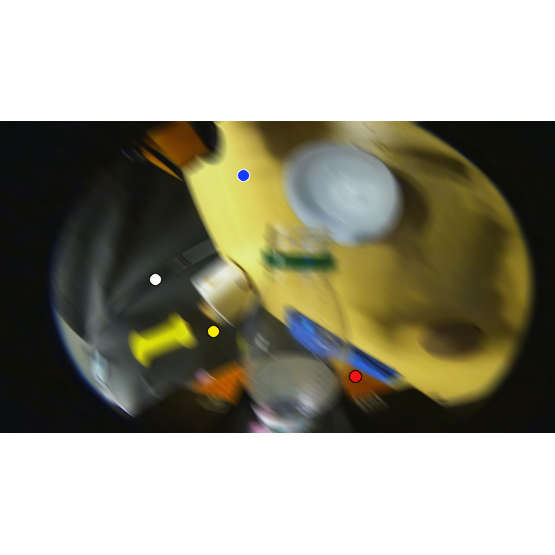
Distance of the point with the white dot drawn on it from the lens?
27.8 in
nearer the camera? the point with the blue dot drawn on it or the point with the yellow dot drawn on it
The point with the blue dot drawn on it
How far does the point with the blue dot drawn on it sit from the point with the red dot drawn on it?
11.7 in
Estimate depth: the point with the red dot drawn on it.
3.3 in
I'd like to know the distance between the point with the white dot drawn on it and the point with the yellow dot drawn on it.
21.4 in
